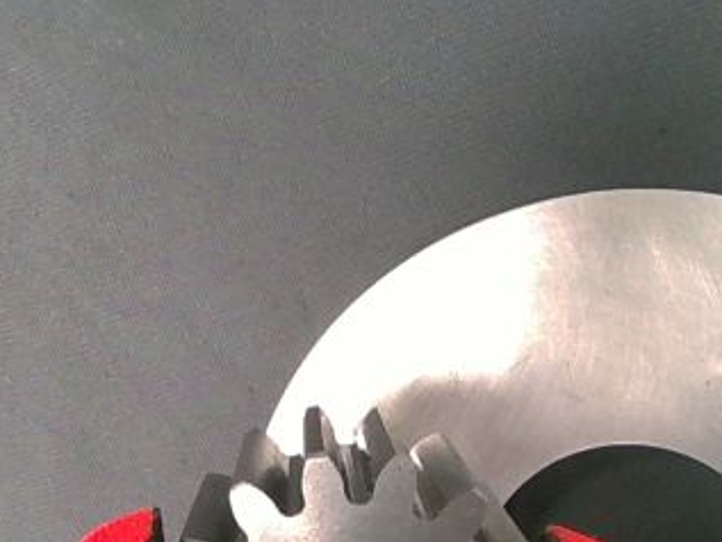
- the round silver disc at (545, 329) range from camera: 15.3 centimeters
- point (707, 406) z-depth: 15.1 centimeters
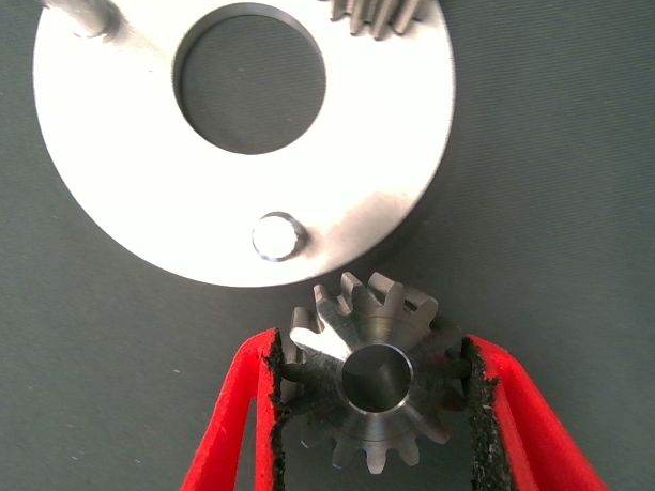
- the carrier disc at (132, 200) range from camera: 13.3 centimeters
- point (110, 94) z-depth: 13.2 centimeters
